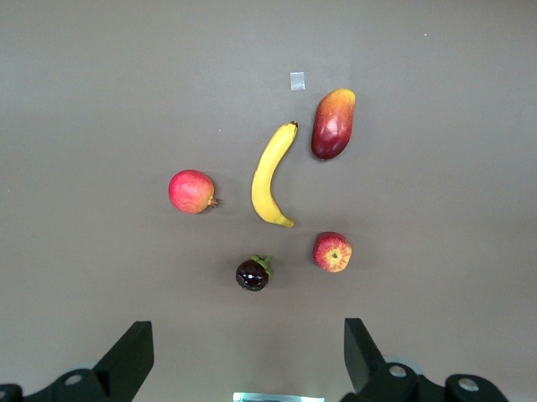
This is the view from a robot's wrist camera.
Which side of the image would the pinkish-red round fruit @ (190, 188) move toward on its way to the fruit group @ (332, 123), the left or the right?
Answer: right
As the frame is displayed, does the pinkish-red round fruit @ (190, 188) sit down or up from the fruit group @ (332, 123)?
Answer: down
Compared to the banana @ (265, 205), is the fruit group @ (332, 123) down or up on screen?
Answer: up
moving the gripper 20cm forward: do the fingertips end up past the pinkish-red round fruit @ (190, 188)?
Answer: Nope.
